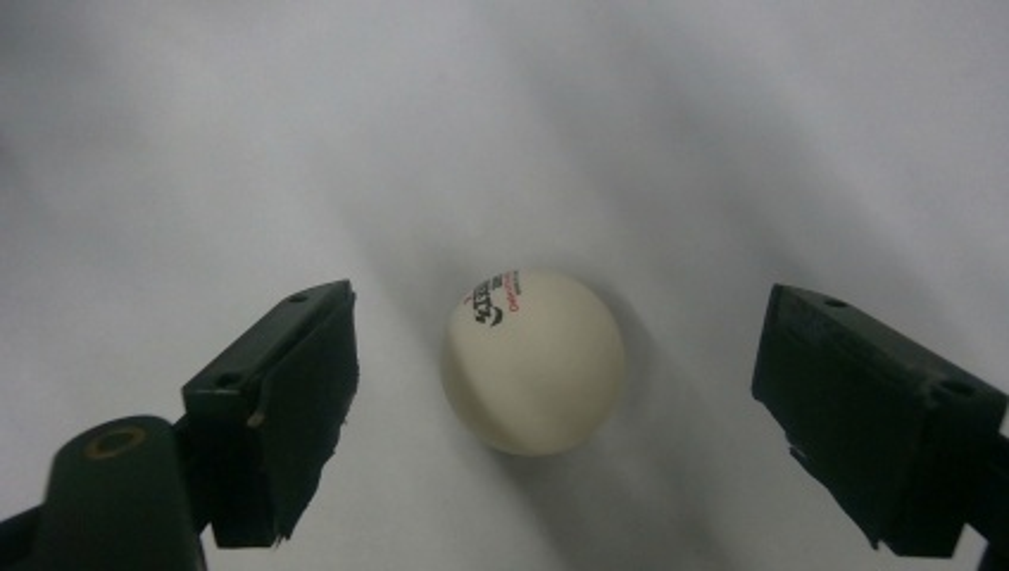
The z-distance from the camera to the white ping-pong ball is 4 inches.
